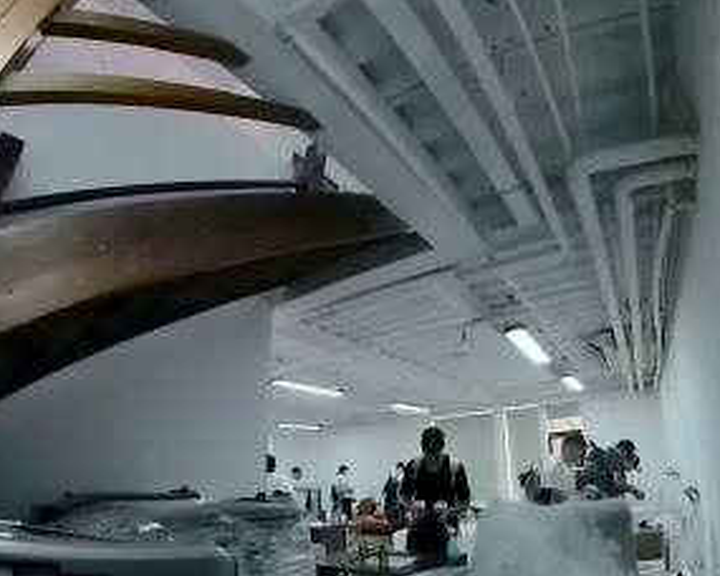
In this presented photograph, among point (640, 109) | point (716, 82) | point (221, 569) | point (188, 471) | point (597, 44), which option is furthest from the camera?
point (188, 471)

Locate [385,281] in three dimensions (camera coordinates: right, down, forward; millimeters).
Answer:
(158, -42, 2521)

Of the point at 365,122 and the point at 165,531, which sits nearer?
the point at 165,531

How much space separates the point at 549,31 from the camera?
3.888ft

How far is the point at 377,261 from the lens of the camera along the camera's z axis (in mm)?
2406

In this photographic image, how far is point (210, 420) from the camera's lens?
2.312 metres

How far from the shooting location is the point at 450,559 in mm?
1933

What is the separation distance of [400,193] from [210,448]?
1805 millimetres

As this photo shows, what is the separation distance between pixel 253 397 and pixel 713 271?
2.726 metres

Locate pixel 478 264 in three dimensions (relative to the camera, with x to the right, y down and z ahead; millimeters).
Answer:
(689, -160, 2226)

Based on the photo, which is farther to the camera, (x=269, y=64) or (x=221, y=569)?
(x=269, y=64)

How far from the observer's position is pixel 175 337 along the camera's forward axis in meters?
2.312

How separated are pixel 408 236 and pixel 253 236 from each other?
1.250 m

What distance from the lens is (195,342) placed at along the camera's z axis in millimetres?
2408

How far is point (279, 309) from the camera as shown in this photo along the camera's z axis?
295.3 cm

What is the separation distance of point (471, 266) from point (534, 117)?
3.164 ft

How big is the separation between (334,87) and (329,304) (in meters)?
1.793

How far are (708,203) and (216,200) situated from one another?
1699 millimetres

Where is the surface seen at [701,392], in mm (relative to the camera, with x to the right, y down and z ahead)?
(2050, 563, 1636)

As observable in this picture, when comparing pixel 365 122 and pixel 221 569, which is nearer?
pixel 221 569

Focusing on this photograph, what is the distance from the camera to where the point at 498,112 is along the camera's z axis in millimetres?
1236

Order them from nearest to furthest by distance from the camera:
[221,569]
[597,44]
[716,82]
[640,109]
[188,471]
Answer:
[221,569] → [716,82] → [597,44] → [640,109] → [188,471]

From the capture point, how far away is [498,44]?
1.291 meters
